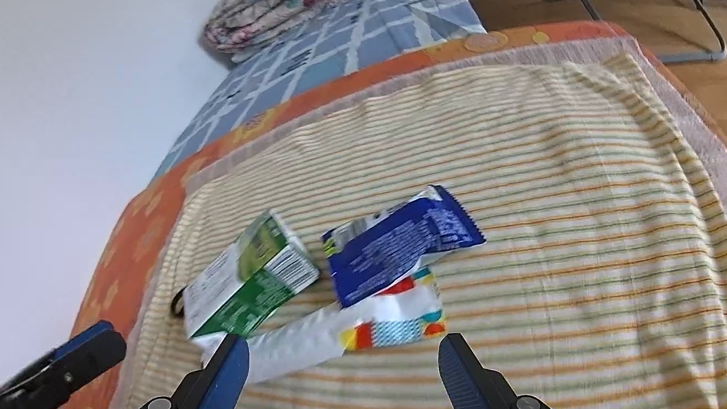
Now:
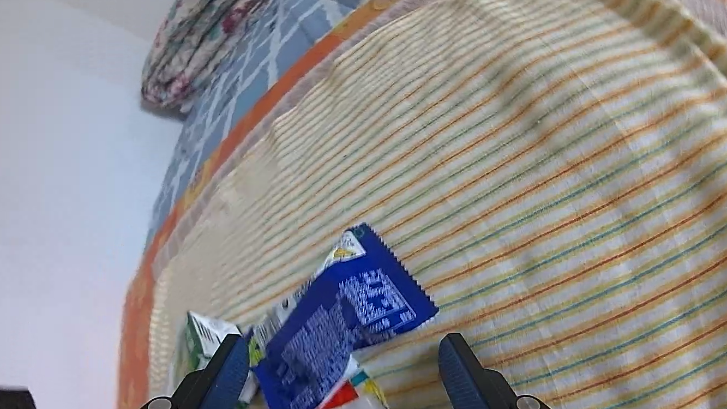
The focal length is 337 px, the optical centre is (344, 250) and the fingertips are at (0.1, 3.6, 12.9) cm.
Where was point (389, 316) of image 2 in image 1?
[457, 234]
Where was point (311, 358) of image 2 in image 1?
[393, 251]
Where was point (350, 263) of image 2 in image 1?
[433, 202]
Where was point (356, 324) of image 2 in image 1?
[437, 233]
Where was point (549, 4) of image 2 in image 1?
[594, 98]
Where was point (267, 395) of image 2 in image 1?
[337, 278]
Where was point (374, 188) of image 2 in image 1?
[450, 167]
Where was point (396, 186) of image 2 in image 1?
[466, 171]
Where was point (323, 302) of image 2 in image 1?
[412, 218]
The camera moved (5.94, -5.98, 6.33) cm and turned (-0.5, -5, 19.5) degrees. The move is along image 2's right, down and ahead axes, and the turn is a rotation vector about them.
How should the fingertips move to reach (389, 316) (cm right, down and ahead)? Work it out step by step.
In image 1: (457, 234)
Lens distortion: small
Corrected for the turn = (457, 234) rotated by (0.5, 5, -19.5) degrees = (477, 187)
Disparity in y = 187 - 316 = -129 px
Pixels from centre = 187 - 250 = -63 px
Depth = (focal length × move down - pixels from centre × move ahead) / disparity = (337 × (-5.98) - (-63) × 6.33) / (-129) = (-2015.26 - (-398.79)) / (-129) = -1616.47 / (-129) = 12.5 cm
Right of the camera = (x - centre x) × depth / focal length = (389 - 344) × 12.5 / 337 = 1.7 cm
Down from the camera = (y - centre y) × depth / focal length = (316 - 250) × 12.5 / 337 = 2.4 cm
Offset = (right, down, depth) - fingertips = (1.7, 2.4, 12.5) - (0.1, 3.6, 12.9) = (1.6, -1.2, -0.4) cm
Would the fingertips close on that exact spot? maybe
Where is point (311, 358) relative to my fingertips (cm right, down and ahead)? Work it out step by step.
In image 1: (393, 251)
Lens distortion: small
Corrected for the turn = (393, 251) rotated by (0.5, 5, -19.5) degrees = (420, 226)
Disparity in y = 226 - 358 = -132 px
Pixels from centre = 226 - 250 = -24 px
Depth = (focal length × move down - pixels from centre × move ahead) / disparity = (337 × (-5.98) - (-24) × 6.33) / (-132) = (-2015.26 - (-151.92)) / (-132) = -1863.34 / (-132) = 14.1 cm
Right of the camera = (x - centre x) × depth / focal length = (311 - 344) × 14.1 / 337 = -1.4 cm
Down from the camera = (y - centre y) × depth / focal length = (358 - 250) × 14.1 / 337 = 4.5 cm
Offset = (right, down, depth) - fingertips = (-1.4, 4.5, 14.1) - (0.1, 3.6, 12.9) = (-1.5, 0.9, 1.2) cm
Would the fingertips close on that exact spot? maybe
